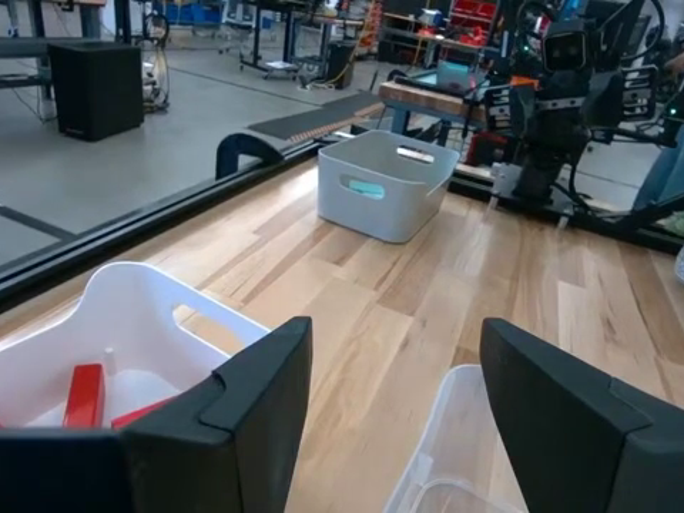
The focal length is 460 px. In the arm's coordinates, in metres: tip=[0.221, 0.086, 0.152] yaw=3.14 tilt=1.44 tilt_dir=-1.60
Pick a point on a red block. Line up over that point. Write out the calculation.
Red block: at (89, 384)
Spot straight below the gripper: below the picture
Gap right in the picture ≈ -0.148 m
Gap up in the picture ≈ 0.112 m
Picture right, in the arm's axes = (cos(yaw), sin(yaw)) = (cos(3.14), sin(3.14)) = (-1.000, 0.002)
Picture up, in the arm's axes = (-sin(yaw), cos(yaw)) = (-0.002, -1.000)
Move = gap right × picture right + gap up × picture up = -0.148 × (-1.000, 0.002) + 0.112 × (-0.002, -1.000) = (0.148, -0.112) m
New position = tip + move = (0.221, 0.086) + (0.148, -0.112) = (0.369, -0.026) m
Distance to move = √(0.148² + (-0.112)²) = 0.186 m
Lined up already (within 0.02 m)? 0.186 ≥ 0.02, so no
